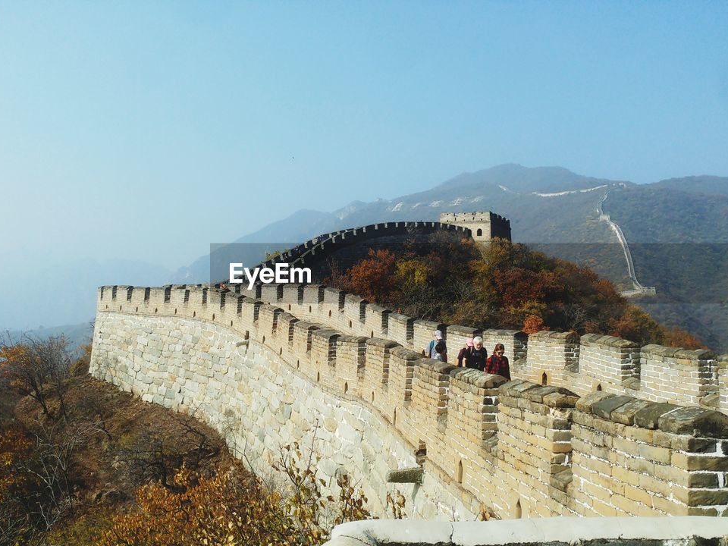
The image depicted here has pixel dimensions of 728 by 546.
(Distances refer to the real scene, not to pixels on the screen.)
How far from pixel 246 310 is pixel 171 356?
5509 mm

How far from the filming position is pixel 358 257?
107ft

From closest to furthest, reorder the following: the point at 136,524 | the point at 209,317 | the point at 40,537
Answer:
the point at 136,524
the point at 40,537
the point at 209,317

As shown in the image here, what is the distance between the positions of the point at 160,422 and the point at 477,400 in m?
14.8

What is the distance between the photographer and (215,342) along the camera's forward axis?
17250 mm

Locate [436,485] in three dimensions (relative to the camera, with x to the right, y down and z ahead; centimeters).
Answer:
(60, 177, 558)

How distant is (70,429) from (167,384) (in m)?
2.81

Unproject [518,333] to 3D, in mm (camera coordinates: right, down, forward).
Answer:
(1931, 755, 8408)

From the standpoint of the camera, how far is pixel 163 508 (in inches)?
399

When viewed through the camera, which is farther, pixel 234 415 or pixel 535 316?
pixel 535 316

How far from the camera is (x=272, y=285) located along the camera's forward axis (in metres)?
18.6

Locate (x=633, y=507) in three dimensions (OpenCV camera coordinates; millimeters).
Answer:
(1239, 1079, 3094)

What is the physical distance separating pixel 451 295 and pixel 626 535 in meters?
26.2

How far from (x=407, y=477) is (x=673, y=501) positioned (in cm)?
333

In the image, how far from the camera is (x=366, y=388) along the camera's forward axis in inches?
321

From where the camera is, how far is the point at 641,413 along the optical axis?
3.00 meters

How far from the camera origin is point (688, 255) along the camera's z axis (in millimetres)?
61283

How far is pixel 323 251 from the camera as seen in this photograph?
3138 cm

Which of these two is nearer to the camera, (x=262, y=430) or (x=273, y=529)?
(x=273, y=529)

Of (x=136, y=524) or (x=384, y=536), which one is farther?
(x=136, y=524)

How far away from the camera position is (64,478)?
50.5 ft

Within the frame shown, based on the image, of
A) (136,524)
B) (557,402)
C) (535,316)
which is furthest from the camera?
(535,316)

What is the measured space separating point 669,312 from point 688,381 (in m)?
42.3
